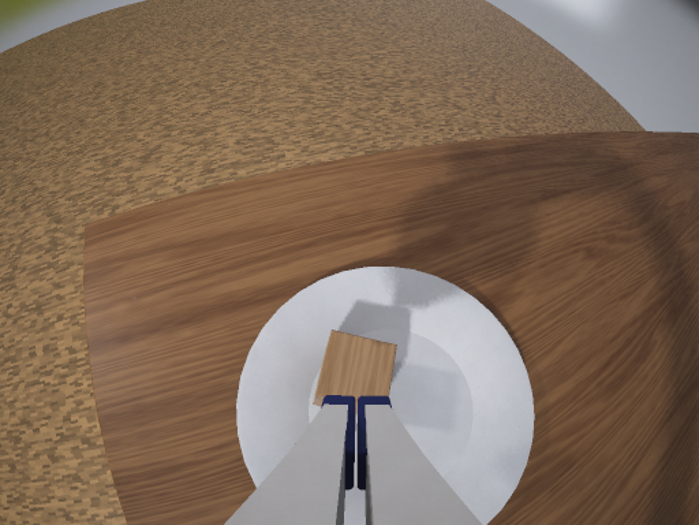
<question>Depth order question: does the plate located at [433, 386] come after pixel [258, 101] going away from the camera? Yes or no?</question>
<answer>no</answer>
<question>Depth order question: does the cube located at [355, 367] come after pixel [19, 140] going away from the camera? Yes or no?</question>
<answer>no</answer>
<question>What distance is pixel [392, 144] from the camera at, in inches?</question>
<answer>70.1</answer>
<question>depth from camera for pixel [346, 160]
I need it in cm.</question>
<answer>29.6</answer>
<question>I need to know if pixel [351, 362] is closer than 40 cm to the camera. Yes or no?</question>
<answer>yes</answer>
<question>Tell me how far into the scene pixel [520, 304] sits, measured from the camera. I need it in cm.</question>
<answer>24.8</answer>
